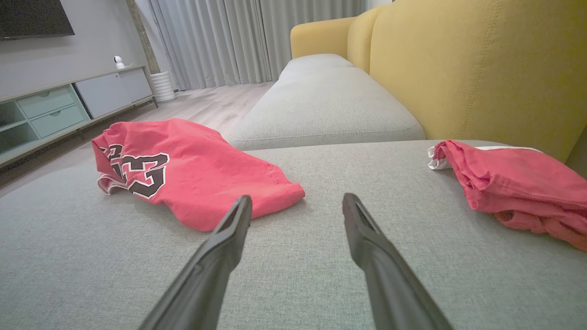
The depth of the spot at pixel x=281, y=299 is 7.2 inches.
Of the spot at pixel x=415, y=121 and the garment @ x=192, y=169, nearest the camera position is the garment @ x=192, y=169.
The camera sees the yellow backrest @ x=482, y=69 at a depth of 17.5 inches.
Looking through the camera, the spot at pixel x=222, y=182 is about 11.2 inches away.
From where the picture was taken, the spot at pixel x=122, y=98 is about 89.3 inches away.
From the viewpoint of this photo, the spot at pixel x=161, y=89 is 116.1 inches away.
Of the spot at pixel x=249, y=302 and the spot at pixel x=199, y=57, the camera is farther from the spot at pixel x=199, y=57.
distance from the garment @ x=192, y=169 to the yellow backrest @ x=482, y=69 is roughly 22.9 inches
